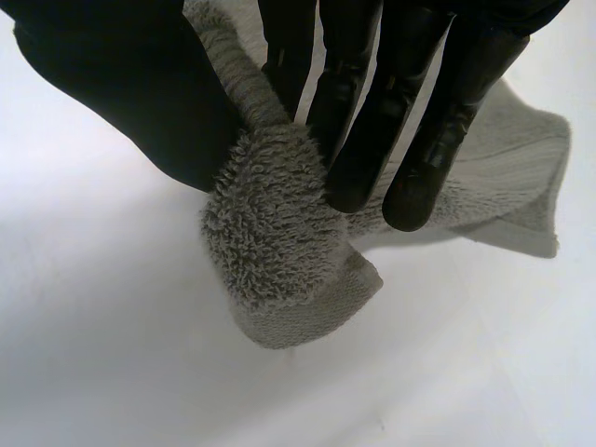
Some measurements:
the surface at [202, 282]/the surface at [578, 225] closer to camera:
the surface at [202, 282]
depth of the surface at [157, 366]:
185 mm
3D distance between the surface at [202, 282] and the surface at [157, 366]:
47 mm
